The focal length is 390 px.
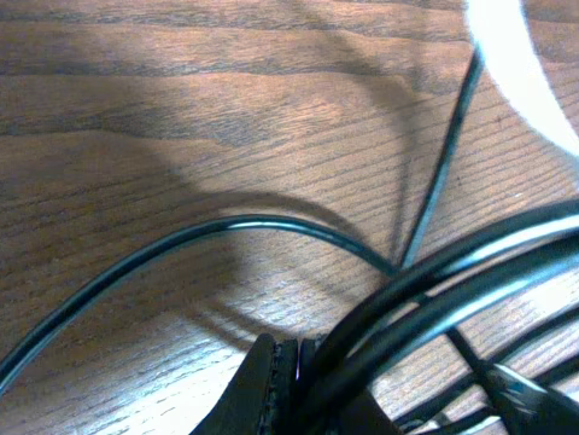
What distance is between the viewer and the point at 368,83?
0.145 meters

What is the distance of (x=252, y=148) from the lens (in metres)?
0.125

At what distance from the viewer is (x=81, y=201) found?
0.104 meters

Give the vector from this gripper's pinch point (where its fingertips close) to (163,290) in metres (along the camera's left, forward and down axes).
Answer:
(0.037, 0.017, -0.013)

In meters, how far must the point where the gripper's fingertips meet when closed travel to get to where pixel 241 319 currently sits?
0.031

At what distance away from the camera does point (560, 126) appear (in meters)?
0.196

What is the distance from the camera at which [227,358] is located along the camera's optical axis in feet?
0.393

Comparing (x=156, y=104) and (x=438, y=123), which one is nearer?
(x=156, y=104)

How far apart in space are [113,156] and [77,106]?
0.015 m

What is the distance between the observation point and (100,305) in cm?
10.5

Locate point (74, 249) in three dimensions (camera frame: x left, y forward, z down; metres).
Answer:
(0.056, 0.103, 0.008)

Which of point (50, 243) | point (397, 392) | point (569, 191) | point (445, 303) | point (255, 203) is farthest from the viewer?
point (569, 191)

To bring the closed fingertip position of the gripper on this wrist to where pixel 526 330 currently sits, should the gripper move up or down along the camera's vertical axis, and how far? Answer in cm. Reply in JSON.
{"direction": "down", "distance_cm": 1.9}

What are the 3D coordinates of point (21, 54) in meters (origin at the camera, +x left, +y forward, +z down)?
(0.068, 0.099, -0.041)

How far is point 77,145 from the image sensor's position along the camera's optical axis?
104 millimetres

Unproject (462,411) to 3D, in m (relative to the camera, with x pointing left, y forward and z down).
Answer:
(-0.072, 0.161, 0.081)

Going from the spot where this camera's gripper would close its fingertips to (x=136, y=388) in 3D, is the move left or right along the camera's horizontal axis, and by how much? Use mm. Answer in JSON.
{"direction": "left", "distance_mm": 44}

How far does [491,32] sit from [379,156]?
9.0 centimetres

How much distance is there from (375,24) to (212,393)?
0.461ft

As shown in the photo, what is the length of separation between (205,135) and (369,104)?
6.3 cm

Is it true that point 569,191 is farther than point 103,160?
Yes

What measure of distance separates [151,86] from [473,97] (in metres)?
0.133

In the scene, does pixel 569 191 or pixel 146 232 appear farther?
pixel 569 191

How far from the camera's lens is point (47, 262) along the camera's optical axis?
0.101 m

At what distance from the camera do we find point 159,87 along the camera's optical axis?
113mm

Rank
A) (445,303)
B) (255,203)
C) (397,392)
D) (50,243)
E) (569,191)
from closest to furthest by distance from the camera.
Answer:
(445,303) → (50,243) → (255,203) → (397,392) → (569,191)
